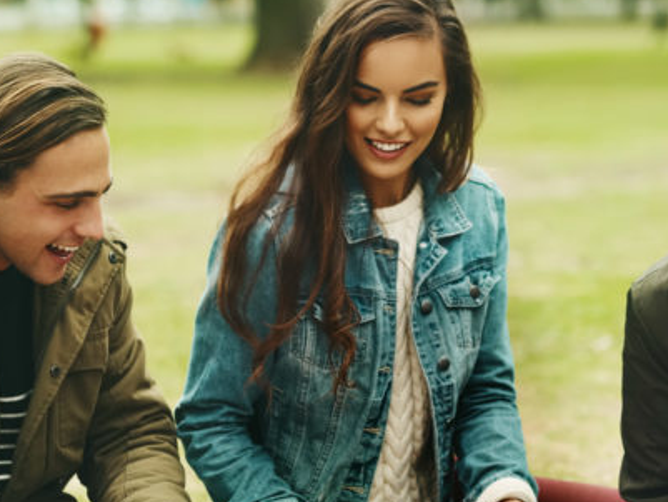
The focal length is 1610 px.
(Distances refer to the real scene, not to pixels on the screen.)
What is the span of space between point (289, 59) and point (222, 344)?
86.3ft

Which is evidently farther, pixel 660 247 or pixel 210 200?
pixel 210 200

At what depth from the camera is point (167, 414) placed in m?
4.19

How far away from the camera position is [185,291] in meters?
9.90

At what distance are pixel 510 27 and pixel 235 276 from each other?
174ft

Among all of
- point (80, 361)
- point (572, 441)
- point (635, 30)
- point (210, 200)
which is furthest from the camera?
point (635, 30)

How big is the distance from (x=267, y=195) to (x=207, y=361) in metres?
0.47

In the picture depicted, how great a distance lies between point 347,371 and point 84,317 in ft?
2.46

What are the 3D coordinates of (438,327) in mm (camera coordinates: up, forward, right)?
(-209, 4374, 286)

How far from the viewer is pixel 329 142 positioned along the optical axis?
4283mm

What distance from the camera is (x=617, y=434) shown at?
270 inches

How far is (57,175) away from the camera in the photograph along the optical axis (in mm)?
3689

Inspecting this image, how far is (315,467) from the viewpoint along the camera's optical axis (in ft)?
14.1

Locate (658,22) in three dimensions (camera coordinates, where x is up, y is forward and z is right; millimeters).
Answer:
(5717, 40705, 8158)

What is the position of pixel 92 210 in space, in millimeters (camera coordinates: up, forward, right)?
(92, 3759, -560)

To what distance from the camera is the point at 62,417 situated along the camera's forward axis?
3.97 m

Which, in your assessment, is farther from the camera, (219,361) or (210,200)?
(210,200)

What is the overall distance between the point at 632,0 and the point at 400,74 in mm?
61207

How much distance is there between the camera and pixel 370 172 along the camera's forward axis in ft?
14.2

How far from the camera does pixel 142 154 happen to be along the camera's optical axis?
17019 millimetres

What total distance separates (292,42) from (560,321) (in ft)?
74.1

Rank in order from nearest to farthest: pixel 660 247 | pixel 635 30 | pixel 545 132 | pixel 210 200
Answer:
pixel 660 247
pixel 210 200
pixel 545 132
pixel 635 30

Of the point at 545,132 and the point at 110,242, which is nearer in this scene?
the point at 110,242
